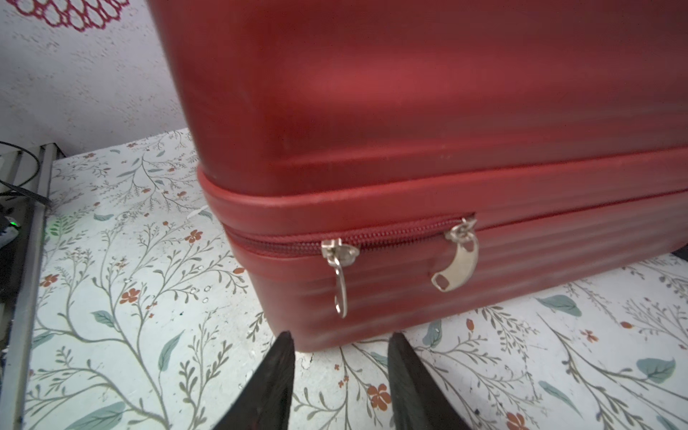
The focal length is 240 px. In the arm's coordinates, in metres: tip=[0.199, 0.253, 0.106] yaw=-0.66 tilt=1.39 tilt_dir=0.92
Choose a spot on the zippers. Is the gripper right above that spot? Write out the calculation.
Zippers: at (376, 238)
Where the gripper would land: (347, 428)
Offset right in the image ≈ 0.015 m
Offset up in the image ≈ 0.024 m
Image right, in the arm's axes = (cos(yaw), sin(yaw)) = (cos(-0.66), sin(-0.66)) = (0.790, -0.613)
Image up, in the arm's axes = (-sin(yaw), cos(yaw)) = (0.613, 0.790)
Move = offset right · image right + offset up · image up = 0.015 · (0.790, -0.613) + 0.024 · (0.613, 0.790) = (0.027, 0.010) m
New position = tip + move = (0.199, 0.253) + (0.027, 0.010) = (0.226, 0.263) m
Distance to move = √(0.027² + 0.010²) = 0.029 m
Lined up (within 0.02 m)? 0.029 ≥ 0.02, so no
